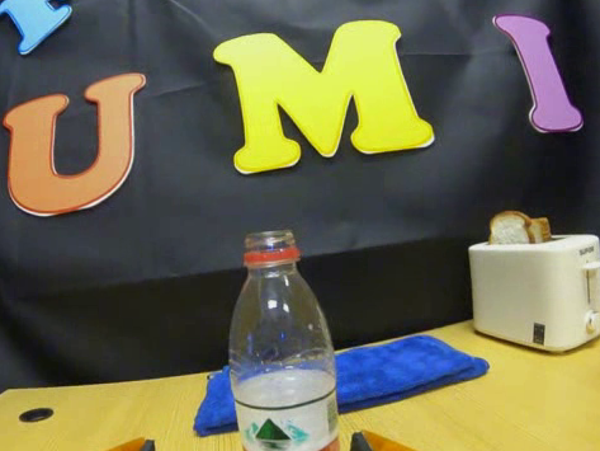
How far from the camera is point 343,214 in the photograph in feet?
2.175

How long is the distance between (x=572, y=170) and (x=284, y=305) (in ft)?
2.470

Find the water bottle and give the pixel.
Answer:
(283, 383)

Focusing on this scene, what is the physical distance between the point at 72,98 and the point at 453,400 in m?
0.858

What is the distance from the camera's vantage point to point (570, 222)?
0.690 meters

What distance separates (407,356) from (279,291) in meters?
0.374

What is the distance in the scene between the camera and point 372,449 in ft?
0.406

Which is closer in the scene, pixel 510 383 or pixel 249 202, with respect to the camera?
pixel 510 383

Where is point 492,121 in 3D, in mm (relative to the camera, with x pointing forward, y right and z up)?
(668, 355, 225)

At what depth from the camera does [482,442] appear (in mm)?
293

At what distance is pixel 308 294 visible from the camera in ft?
0.725

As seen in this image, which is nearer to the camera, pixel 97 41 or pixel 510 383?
pixel 510 383

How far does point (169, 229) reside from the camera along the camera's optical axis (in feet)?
2.118

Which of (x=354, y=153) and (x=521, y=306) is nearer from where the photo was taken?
(x=521, y=306)

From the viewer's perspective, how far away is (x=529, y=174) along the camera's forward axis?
0.676 m

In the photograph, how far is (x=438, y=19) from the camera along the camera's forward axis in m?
0.699

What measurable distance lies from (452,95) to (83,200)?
69.4cm

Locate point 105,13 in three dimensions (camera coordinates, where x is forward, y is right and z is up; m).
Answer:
(0.714, -0.406, 0.555)
